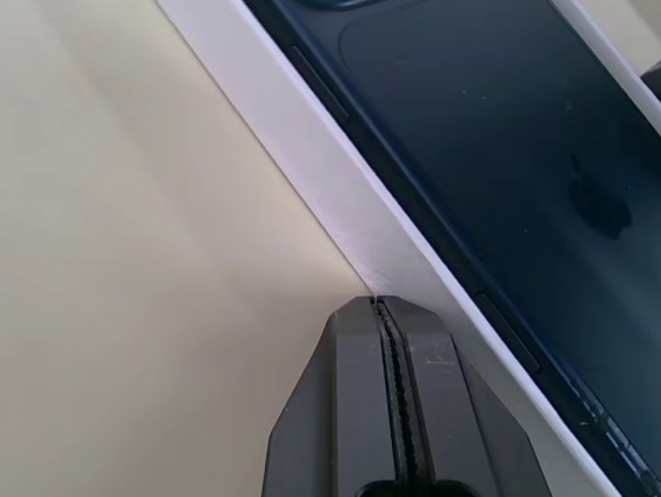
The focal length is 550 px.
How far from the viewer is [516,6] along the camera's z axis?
0.449 ft

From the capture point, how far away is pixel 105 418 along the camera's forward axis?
0.082 m

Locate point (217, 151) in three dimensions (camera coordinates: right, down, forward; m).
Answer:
(-0.022, -0.019, 0.108)

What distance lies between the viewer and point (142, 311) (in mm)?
90

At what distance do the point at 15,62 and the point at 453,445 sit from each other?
10.0cm

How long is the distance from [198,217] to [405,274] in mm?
40

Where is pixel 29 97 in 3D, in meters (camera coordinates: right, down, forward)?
(-0.055, -0.028, 0.099)

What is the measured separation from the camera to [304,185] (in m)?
0.107

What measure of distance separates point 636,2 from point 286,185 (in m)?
0.191

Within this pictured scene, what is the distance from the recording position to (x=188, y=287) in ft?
0.318

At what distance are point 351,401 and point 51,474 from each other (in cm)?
4.7

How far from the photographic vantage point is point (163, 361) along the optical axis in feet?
0.287

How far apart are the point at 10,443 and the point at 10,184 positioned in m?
0.043

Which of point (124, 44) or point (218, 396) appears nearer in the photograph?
point (218, 396)

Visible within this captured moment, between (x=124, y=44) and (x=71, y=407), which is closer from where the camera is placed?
(x=71, y=407)

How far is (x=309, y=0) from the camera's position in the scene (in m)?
0.103

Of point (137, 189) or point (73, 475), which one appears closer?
point (73, 475)

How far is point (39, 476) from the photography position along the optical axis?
7.7 centimetres

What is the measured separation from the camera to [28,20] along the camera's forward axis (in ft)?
0.340

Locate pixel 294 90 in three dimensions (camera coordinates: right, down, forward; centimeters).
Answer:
(-0.6, -2.9, 9.9)

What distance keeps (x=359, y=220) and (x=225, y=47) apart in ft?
0.145
